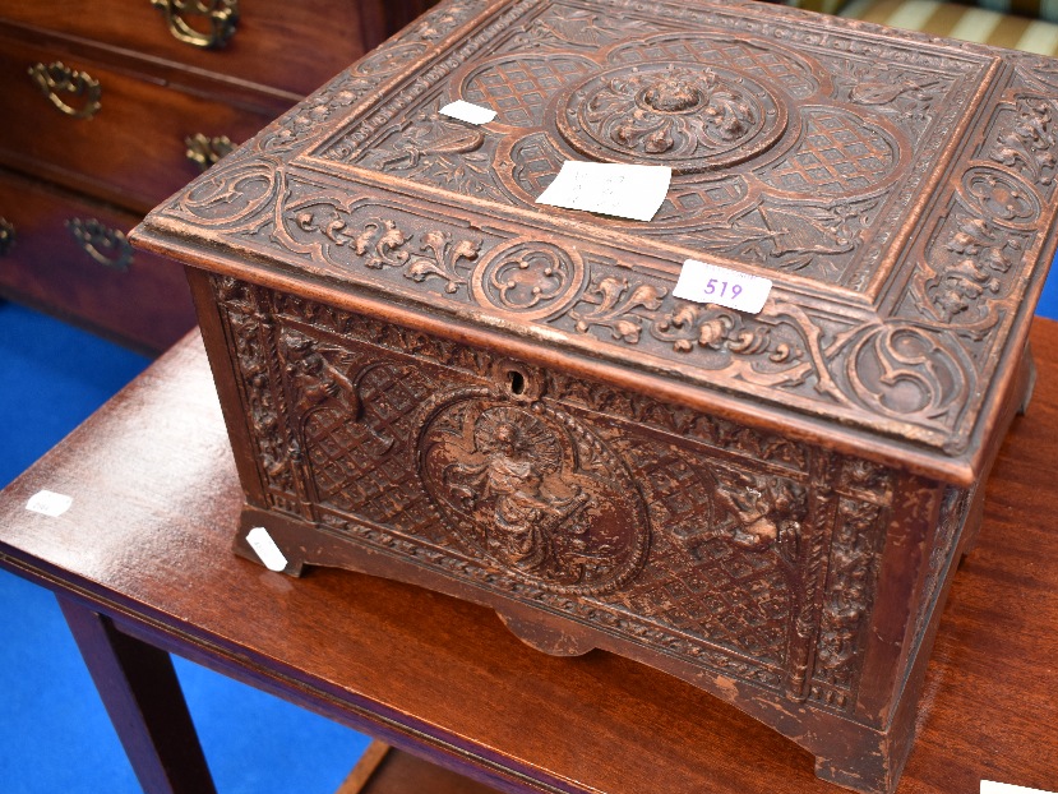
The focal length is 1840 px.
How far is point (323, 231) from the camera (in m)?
0.91
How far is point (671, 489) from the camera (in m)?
0.90
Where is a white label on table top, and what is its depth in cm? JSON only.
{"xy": [609, 189], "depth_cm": 92.9}
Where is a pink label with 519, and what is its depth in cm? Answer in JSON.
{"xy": [721, 287], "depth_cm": 87.2}
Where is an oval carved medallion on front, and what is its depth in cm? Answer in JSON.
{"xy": [532, 493], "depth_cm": 93.6}
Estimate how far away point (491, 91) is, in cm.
101.9
